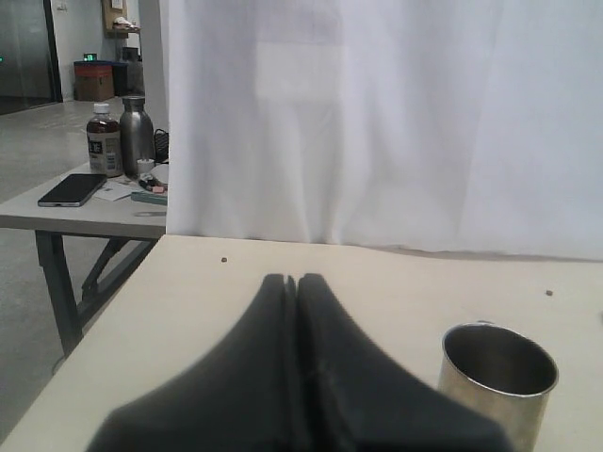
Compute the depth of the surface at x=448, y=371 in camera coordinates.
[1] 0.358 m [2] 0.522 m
[1]
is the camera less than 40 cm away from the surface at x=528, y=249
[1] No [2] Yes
[1]
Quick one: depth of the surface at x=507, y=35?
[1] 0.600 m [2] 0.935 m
[1]
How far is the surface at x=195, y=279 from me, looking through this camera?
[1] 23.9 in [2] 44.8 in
[1]
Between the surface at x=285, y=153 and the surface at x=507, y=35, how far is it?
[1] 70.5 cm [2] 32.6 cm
[2]
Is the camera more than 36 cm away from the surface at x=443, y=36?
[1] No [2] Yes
[2]
